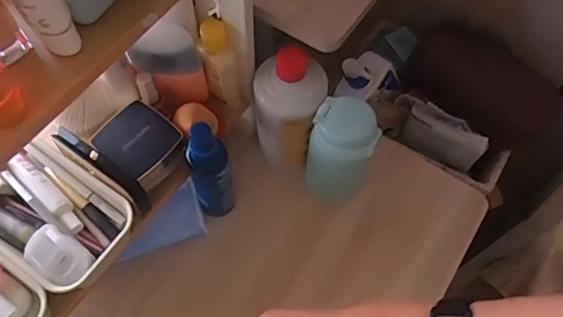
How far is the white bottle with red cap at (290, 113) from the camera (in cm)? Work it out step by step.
Endpoints: (304, 50), (267, 160)
Real size: about 12.8 cm
Apparent size = sqrt((304 - 267)^2 + (160 - 50)^2) = 116 px
Focal length: about 490 px
Depth = focal length * real size / apparent size = 490 * 12.8 / 116 = 54.1 cm
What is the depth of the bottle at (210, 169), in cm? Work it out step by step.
Endpoints: (197, 122), (224, 215)
Real size: about 10.0 cm
Apparent size = sqrt((224 - 197)^2 + (215 - 122)^2) = 97 px
Depth = focal length * real size / apparent size = 490 * 10.0 / 97 = 50.5 cm
